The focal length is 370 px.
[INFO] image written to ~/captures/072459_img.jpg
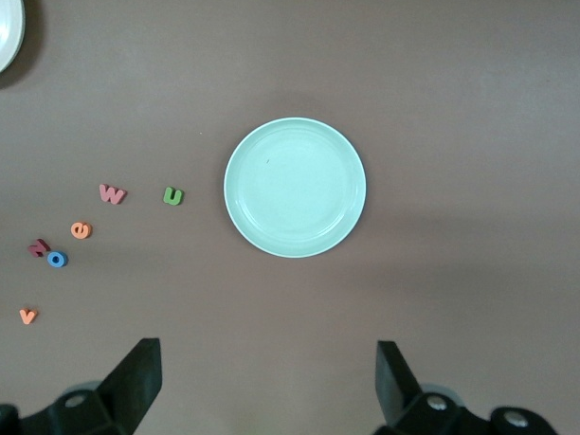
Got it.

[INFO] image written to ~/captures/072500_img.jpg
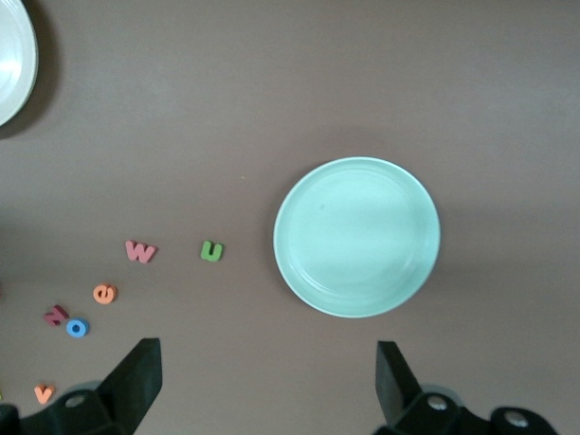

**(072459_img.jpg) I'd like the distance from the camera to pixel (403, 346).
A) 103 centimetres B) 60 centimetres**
B)

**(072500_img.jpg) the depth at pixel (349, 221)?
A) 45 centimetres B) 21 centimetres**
A)

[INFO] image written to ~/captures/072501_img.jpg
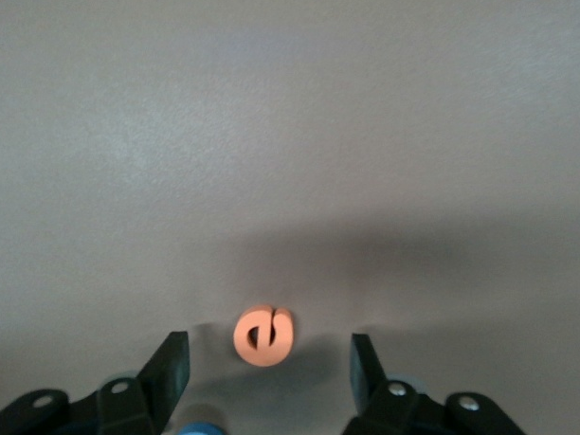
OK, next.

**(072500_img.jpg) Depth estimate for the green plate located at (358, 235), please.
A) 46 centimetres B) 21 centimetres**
A)

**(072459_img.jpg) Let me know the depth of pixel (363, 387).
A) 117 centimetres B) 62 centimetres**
B)

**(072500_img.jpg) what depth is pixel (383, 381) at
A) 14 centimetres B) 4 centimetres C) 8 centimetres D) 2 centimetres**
A)

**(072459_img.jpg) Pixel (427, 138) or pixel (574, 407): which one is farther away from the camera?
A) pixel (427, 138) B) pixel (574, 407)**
B)

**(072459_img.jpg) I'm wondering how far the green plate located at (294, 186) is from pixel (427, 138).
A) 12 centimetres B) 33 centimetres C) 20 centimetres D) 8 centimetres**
C)

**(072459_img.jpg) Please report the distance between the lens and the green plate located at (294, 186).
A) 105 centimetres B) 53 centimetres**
B)

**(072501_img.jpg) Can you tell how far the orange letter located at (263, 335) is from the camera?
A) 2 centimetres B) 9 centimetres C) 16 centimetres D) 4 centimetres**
C)

